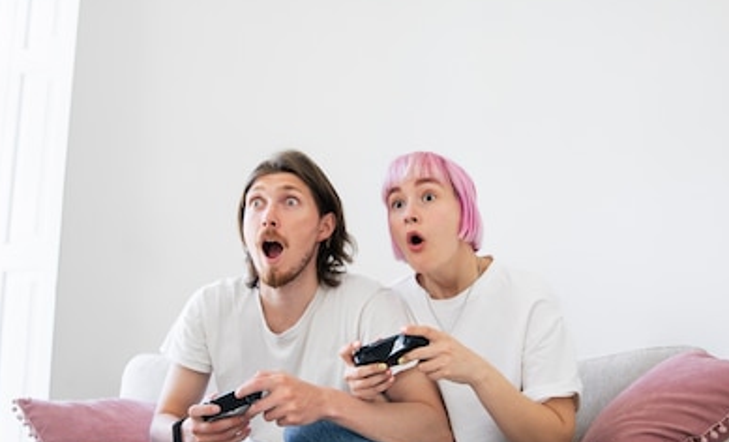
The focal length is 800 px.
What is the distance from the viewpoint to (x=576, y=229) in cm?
271

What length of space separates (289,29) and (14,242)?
4.55 feet

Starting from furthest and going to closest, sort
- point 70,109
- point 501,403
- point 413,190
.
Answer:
point 70,109, point 413,190, point 501,403

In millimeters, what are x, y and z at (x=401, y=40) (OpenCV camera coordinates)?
(146, -709, 3201)

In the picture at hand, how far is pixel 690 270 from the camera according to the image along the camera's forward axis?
2.50 meters

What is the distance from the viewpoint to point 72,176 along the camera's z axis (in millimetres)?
3028

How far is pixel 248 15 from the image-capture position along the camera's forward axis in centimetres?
338

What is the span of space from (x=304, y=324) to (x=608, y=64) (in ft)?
5.48

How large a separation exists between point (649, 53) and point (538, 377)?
1.59 metres

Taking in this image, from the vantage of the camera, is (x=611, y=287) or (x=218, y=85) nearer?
(x=611, y=287)

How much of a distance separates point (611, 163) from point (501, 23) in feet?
2.28

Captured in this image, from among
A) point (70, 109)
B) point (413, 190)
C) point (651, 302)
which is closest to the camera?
point (413, 190)

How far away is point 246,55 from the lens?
336 cm

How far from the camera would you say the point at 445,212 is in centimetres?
162

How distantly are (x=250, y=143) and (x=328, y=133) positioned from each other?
13.0 inches

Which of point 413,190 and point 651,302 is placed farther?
point 651,302

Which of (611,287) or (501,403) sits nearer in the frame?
(501,403)

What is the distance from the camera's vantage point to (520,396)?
1376 mm

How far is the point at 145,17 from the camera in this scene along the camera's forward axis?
331cm

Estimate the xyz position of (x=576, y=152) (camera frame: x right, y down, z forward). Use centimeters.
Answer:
(72, -23, 275)

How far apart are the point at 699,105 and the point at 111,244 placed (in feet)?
7.16

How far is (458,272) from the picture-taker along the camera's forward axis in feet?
5.39

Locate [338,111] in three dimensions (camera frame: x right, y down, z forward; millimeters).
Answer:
(-106, -437, 3239)
